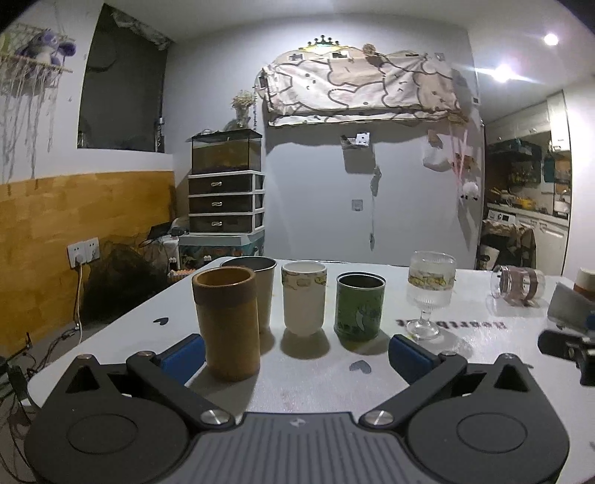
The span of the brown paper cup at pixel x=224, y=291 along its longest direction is 13.3 centimetres.
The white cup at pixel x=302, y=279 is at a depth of 36.4 centimetres.
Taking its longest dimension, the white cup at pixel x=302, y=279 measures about 10.9 centimetres.
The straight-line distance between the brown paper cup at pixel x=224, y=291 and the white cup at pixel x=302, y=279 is 12.5 centimetres.
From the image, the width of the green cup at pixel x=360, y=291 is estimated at 6.6 centimetres.
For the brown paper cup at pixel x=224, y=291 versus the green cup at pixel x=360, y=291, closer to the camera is the brown paper cup.
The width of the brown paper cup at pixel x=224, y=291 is 6.4 centimetres.
